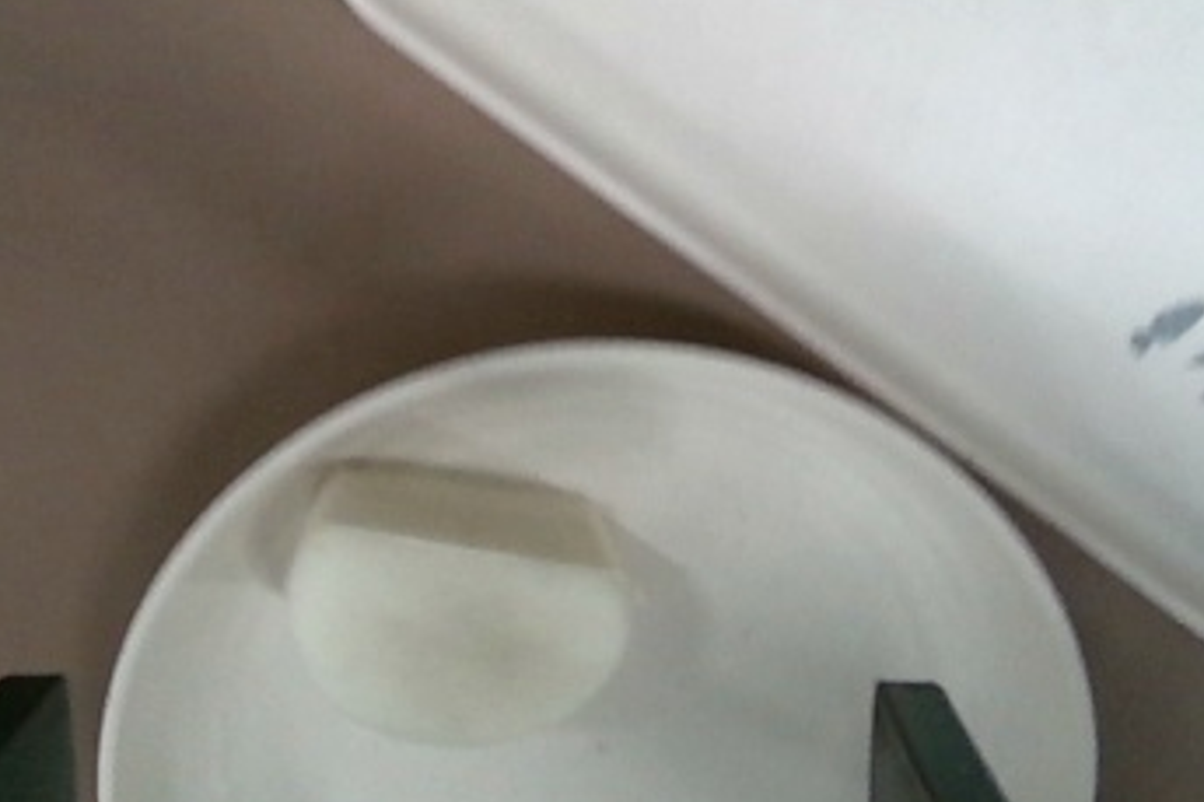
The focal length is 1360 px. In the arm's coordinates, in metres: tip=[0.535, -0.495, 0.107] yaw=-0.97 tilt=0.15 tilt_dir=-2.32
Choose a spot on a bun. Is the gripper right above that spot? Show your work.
Bun: pixel (467, 604)
Going straight down, the gripper lands at: (485, 440)
Error right in the image ≈ -0.004 m
Error up in the image ≈ -0.030 m
Image right, in the arm's axes = (cos(yaw), sin(yaw)) = (cos(-0.97), sin(-0.97)) = (0.565, -0.825)
Image up, in the arm's axes = (-sin(yaw), cos(yaw)) = (0.825, 0.565)
Move = error right × image right + error up × image up = -0.004 × (0.565, -0.825) + (-0.030) × (0.825, 0.565) = (-0.027, -0.014) m
New position = tip + move = (0.535, -0.495) + (-0.027, -0.014) = (0.508, -0.509) m
Distance to move = √((-0.027)² + (-0.014)²) = 0.030 m
Lined up (within 0.02 m)? 0.030 ≥ 0.02, so no
